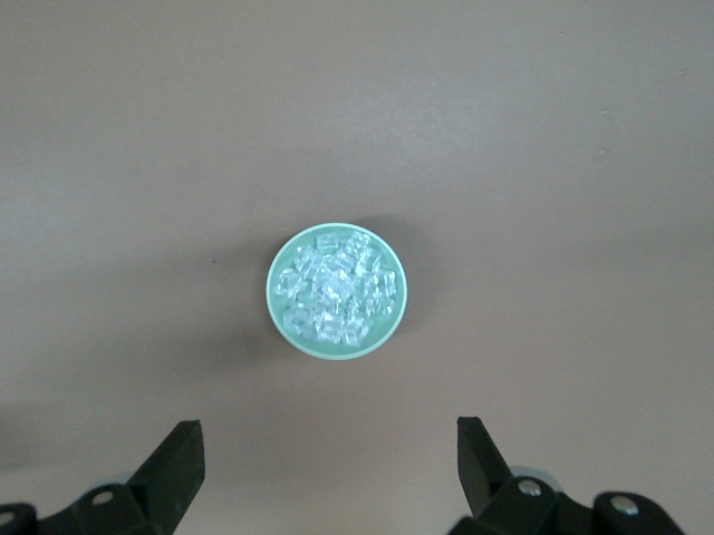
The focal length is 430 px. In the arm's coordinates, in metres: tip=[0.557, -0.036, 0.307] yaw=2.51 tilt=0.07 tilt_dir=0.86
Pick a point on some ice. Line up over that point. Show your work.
Ice: pixel (336, 292)
Spot straight below the gripper: (347, 280)
Error right in the picture: about -0.011 m
Error up in the picture: about -0.013 m
Picture right, in the arm's axes = (cos(yaw), sin(yaw)) = (cos(2.51), sin(2.51)) = (-0.807, 0.590)
Picture up, in the arm's axes = (-sin(yaw), cos(yaw)) = (-0.590, -0.807)
Move = error right * picture right + error up * picture up = -0.011 * (-0.807, 0.590) + (-0.013) * (-0.590, -0.807) = (0.017, 0.004) m
New position = tip + move = (0.557, -0.036) + (0.017, 0.004) = (0.574, -0.032) m
Length of the move = sqrt(0.017^2 + 0.004^2) = 0.017 m
Lined up already (within 0.02 m)? 0.017 < 0.02, so yes
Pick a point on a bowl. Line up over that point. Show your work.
Bowl: pixel (276, 292)
Spot straight below the gripper: (347, 280)
Error right in the picture: about -0.070 m
Error up in the picture: about -0.011 m
Picture right, in the arm's axes = (cos(yaw), sin(yaw)) = (cos(2.51), sin(2.51)) = (-0.807, 0.590)
Picture up, in the arm's axes = (-sin(yaw), cos(yaw)) = (-0.590, -0.807)
Move = error right * picture right + error up * picture up = -0.070 * (-0.807, 0.590) + (-0.011) * (-0.590, -0.807) = (0.063, -0.032) m
New position = tip + move = (0.557, -0.036) + (0.063, -0.032) = (0.620, -0.068) m
Length of the move = sqrt(0.063^2 + (-0.032)^2) = 0.071 m
Lined up already (within 0.02 m)? 0.071 >= 0.02, so no
